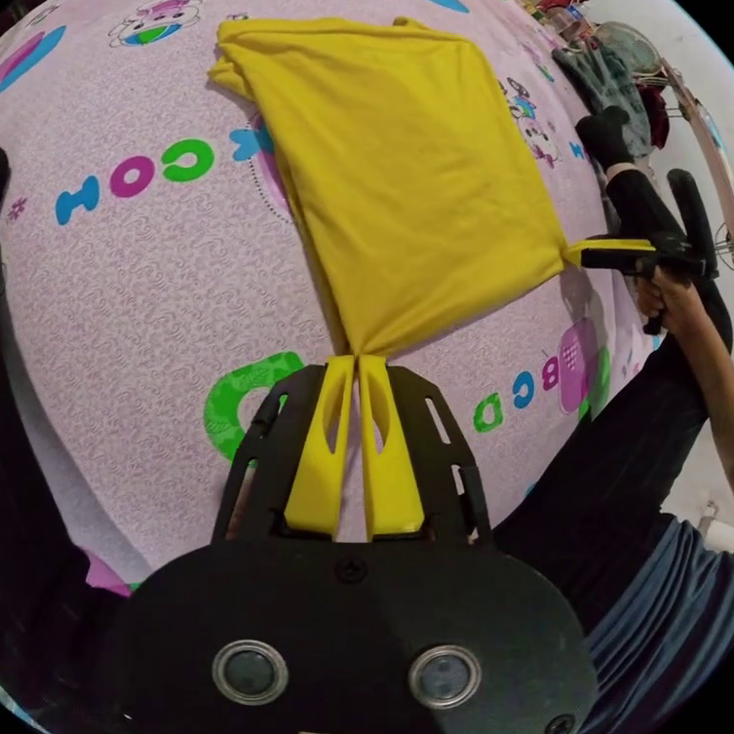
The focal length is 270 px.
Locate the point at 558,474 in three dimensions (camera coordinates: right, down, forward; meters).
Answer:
(0.272, 0.150, 0.318)

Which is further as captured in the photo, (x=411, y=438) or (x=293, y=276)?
(x=293, y=276)

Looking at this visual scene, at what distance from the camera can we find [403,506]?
0.219 ft

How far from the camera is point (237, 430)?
179 mm

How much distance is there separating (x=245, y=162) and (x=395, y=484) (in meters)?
0.221

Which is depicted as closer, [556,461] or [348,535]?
[348,535]

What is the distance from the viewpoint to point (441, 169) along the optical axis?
20.1 cm

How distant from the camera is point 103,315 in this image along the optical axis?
0.132 m

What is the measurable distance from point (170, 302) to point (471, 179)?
27.5 centimetres

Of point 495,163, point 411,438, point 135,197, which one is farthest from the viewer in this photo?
point 495,163

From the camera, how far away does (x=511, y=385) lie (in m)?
0.274

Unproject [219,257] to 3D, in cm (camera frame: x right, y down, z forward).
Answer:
(-9.8, -7.4, 15.9)

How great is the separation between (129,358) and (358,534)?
0.796ft

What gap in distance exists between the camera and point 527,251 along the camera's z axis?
237 millimetres

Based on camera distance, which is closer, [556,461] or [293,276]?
[293,276]

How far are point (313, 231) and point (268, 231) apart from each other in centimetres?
3.2

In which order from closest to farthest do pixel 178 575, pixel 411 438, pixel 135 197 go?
pixel 178 575 → pixel 411 438 → pixel 135 197

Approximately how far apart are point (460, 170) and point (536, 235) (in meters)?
0.109

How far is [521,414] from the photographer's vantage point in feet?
0.950

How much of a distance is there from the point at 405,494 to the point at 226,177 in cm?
21.7

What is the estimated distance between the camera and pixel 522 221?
233 mm

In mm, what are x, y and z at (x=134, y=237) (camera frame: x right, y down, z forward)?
(-160, -90, 133)

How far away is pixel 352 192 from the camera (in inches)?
7.14
